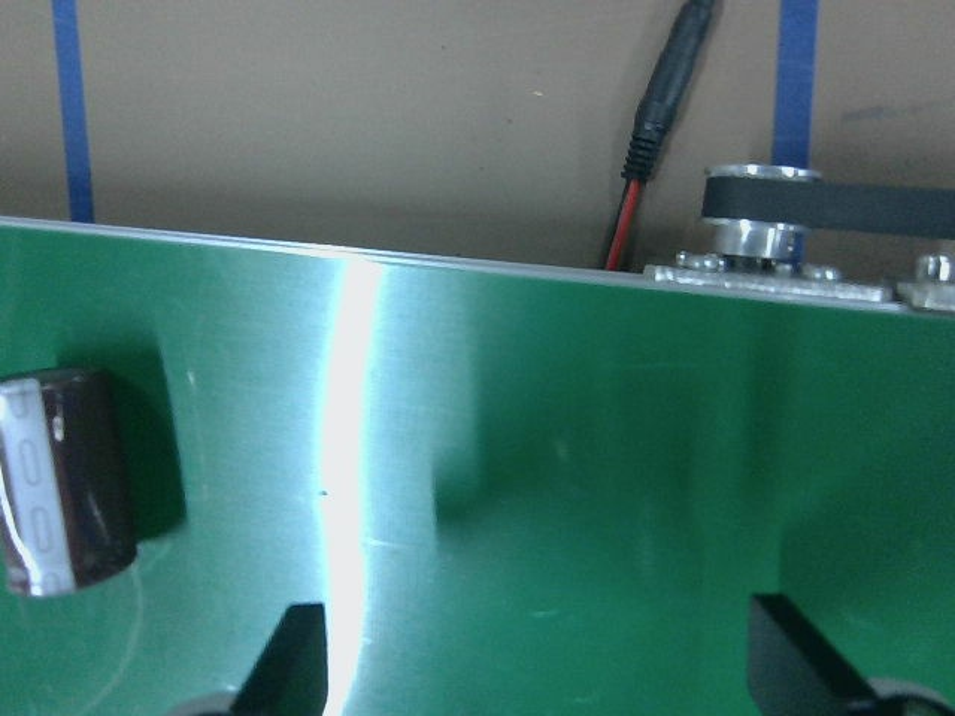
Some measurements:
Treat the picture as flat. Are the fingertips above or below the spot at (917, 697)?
Above.

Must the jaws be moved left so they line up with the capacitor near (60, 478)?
Yep.

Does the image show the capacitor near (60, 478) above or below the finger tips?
Above.

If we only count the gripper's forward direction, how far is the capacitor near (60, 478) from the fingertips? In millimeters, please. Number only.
17

